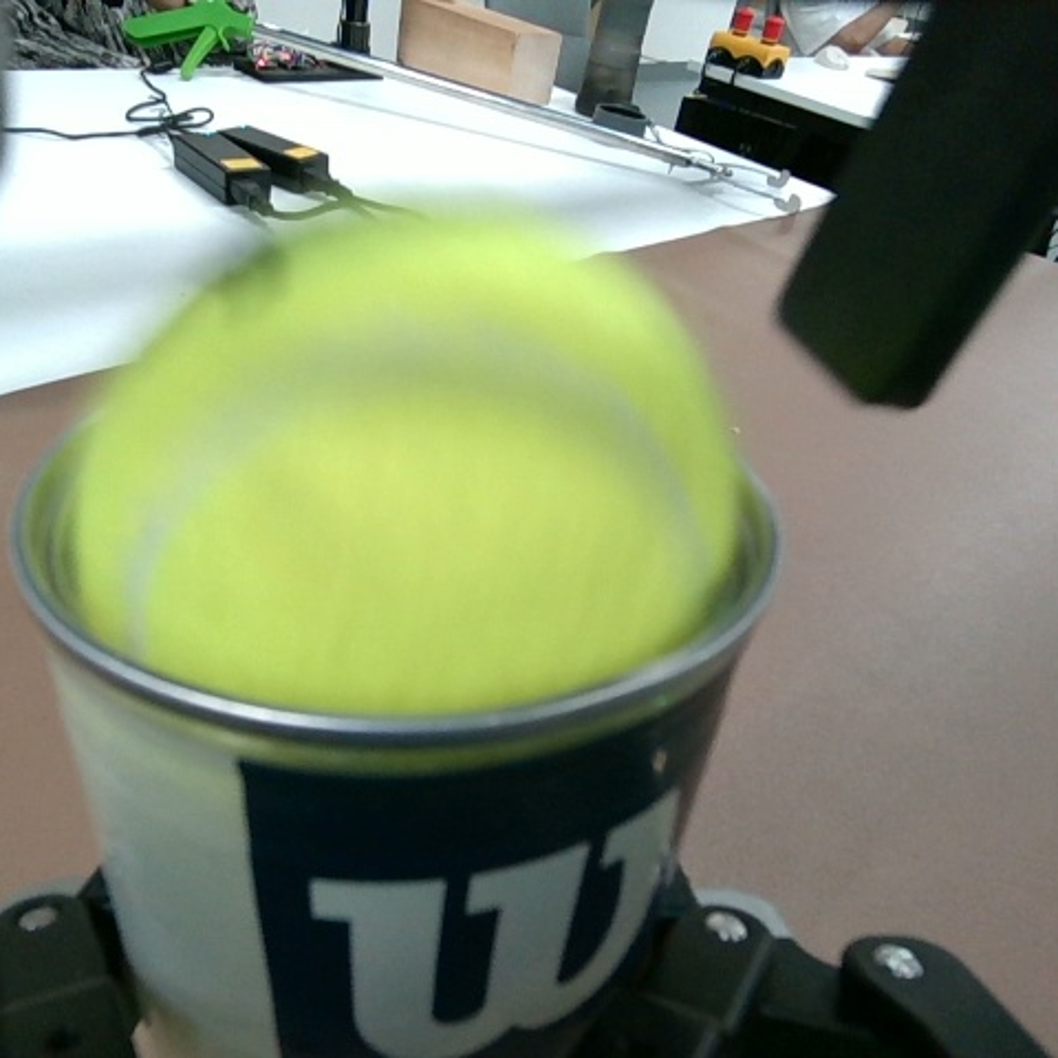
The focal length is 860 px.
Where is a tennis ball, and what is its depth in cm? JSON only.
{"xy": [419, 472], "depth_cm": 8.1}
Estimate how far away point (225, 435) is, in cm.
8.4
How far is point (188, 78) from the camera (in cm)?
101.3
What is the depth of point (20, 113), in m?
0.836
